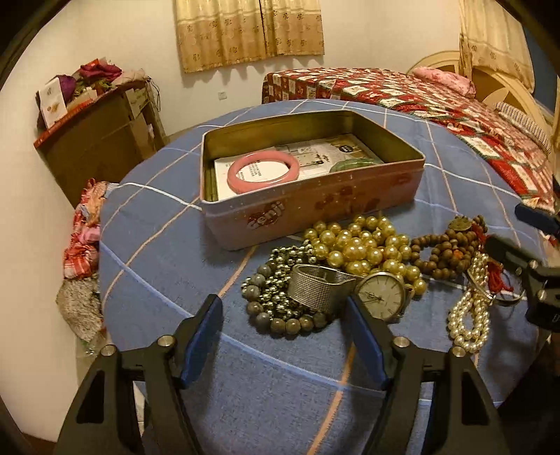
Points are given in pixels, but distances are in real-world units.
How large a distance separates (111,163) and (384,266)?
1.27m

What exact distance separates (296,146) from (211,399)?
0.921ft

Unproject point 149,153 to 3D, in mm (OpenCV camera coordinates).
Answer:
(-784, -517, 1022)

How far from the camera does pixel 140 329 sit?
115mm

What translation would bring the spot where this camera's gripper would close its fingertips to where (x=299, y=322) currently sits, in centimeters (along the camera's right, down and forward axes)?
(0.9, 1.0, -1.9)

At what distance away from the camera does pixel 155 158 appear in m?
0.29

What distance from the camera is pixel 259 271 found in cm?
13.7

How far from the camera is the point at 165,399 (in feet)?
0.14

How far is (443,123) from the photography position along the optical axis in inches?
14.39

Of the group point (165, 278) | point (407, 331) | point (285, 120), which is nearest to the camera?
point (407, 331)

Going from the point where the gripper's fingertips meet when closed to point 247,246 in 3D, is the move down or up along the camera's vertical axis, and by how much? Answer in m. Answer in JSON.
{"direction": "up", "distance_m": 0.030}

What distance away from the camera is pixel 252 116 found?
1.177 ft

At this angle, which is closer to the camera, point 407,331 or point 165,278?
point 407,331

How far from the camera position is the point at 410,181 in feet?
0.55

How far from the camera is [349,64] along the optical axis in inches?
75.52

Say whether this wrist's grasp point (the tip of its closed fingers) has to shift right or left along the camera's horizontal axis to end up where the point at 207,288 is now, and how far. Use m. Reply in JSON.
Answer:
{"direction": "left", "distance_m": 0.051}

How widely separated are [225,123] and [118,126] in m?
0.87

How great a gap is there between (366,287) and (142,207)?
0.23 meters

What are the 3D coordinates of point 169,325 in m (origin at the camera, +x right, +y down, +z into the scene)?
(-0.073, 0.054, 0.118)

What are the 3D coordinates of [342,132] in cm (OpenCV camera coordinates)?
(8.6, -15.6, 27.3)

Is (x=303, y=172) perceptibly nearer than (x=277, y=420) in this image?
No

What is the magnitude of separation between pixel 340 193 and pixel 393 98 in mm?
613

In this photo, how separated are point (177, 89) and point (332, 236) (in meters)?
2.27

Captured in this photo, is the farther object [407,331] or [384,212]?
[384,212]

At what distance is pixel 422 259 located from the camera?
14.4 cm

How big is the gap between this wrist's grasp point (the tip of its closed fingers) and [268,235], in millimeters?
52

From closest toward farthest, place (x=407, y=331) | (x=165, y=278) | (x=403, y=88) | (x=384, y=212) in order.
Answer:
1. (x=407, y=331)
2. (x=165, y=278)
3. (x=384, y=212)
4. (x=403, y=88)
